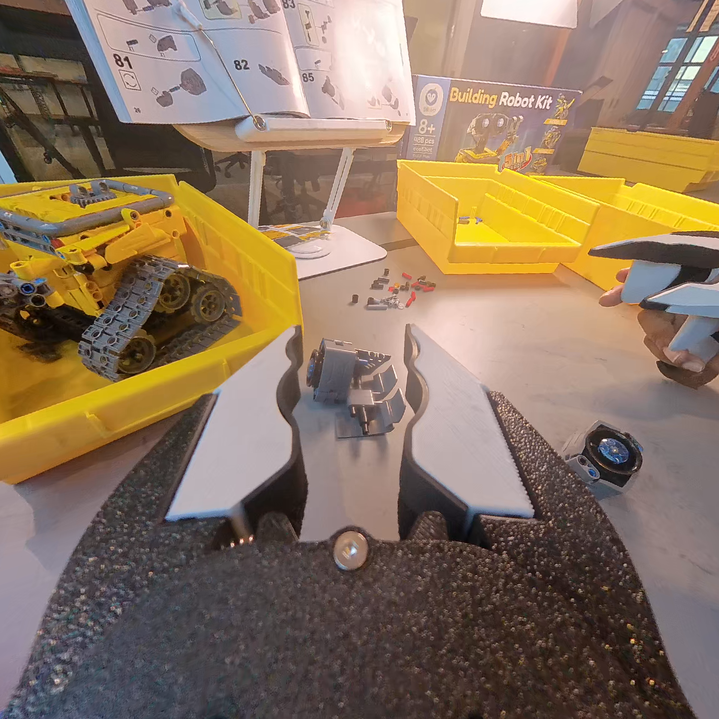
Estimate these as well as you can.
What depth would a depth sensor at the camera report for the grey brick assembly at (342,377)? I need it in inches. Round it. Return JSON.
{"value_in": 9}
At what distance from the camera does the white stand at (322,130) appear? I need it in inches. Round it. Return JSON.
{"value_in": 13}
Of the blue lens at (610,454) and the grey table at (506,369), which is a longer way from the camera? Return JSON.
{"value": "grey table"}
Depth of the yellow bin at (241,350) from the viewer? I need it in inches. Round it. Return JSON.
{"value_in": 9}
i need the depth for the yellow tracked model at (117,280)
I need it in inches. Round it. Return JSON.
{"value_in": 9}
